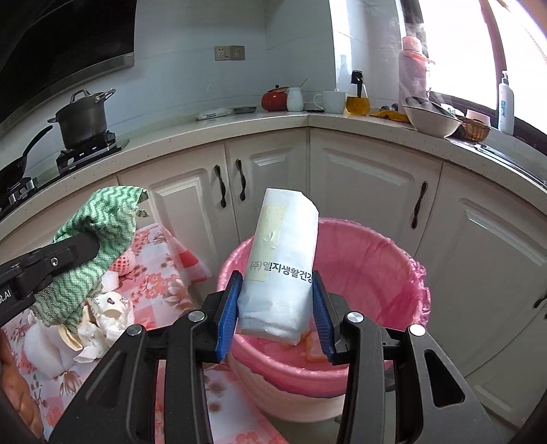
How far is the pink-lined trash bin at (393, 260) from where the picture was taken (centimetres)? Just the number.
25.0
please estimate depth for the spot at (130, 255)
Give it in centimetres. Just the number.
31.7
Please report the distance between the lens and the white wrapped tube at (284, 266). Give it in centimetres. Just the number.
10.5
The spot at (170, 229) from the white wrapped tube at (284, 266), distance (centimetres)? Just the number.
51.7
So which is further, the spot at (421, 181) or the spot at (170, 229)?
spot at (170, 229)
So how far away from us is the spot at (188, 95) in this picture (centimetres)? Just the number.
83.1
